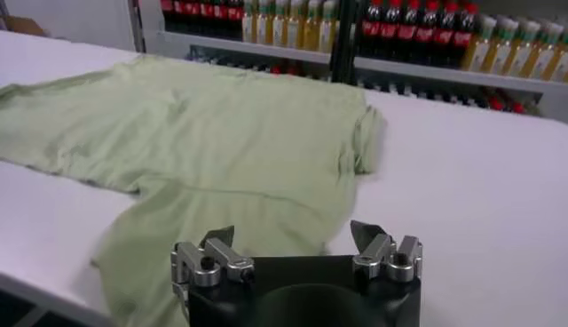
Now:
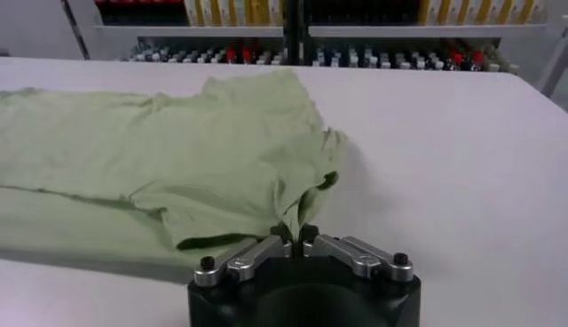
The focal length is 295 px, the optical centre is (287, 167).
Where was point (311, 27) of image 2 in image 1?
[356, 58]
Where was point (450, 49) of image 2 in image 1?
[489, 97]
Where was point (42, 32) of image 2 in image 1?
[106, 31]
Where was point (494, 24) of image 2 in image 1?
[538, 79]
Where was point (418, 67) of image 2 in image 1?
hidden
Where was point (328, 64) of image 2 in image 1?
hidden
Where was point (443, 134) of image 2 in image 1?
[493, 165]
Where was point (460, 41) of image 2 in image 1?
[500, 91]
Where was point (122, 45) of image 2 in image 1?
[177, 51]
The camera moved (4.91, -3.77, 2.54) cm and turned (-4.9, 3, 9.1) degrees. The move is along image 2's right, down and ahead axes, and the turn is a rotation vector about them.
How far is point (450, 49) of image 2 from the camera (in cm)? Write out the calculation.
Same point in image 1: (489, 97)
Lens distortion: small
Corrected for the turn = (489, 97) rotated by (4.9, -3, -9.1) degrees = (457, 43)
Shift in x = 457 - 450 = 7 px, too small to triangulate
Depth by eye ≈ 130.7 cm
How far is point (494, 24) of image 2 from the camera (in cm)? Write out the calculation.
Same point in image 1: (538, 79)
Lens distortion: small
Corrected for the turn = (538, 79) rotated by (4.9, -3, -9.1) degrees = (502, 17)
Shift in x = 502 - 494 = 8 px, too small to triangulate
Depth by eye ≈ 110.9 cm
